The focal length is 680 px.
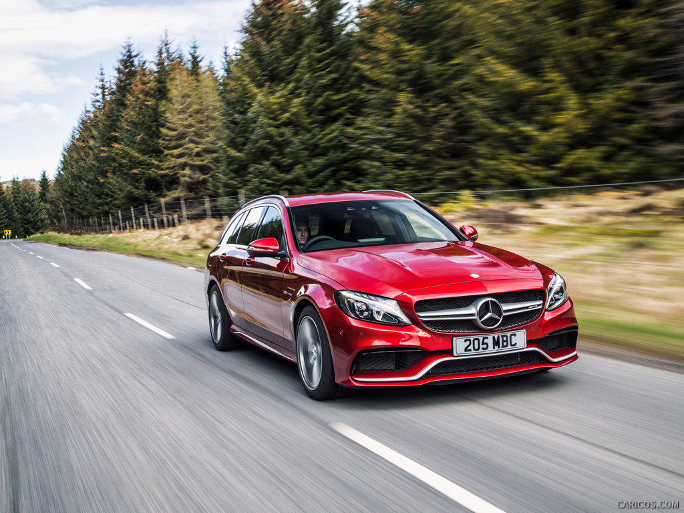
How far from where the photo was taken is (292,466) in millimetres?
3779

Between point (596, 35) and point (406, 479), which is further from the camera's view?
point (596, 35)

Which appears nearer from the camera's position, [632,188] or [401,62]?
[632,188]

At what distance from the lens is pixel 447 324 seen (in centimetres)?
465

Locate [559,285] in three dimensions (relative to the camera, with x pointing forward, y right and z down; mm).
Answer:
(5188, 1652, 221)

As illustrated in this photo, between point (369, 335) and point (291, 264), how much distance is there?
4.31ft

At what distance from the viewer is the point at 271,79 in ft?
106

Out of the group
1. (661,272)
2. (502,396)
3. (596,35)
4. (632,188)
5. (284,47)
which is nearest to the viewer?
(502,396)

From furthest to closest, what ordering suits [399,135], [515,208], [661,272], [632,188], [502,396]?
[399,135] > [515,208] > [632,188] > [661,272] > [502,396]

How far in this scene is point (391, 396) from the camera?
5.12m

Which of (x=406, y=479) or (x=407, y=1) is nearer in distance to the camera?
(x=406, y=479)

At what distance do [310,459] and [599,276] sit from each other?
6.96m

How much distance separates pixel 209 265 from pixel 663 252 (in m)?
6.14

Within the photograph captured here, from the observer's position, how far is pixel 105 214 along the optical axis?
7269 centimetres

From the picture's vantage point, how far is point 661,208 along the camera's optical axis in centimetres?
1005

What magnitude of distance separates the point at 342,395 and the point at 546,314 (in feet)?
5.26

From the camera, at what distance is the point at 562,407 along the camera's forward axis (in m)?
4.63

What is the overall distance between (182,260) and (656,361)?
18.2 m

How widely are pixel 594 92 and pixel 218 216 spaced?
15547 mm

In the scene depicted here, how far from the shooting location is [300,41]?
31562 mm

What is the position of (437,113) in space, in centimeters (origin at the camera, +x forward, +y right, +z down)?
(2103, 293, -441)

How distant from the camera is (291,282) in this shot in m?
5.54

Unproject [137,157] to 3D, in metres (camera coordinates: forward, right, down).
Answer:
(53.00, -15.89, -7.65)
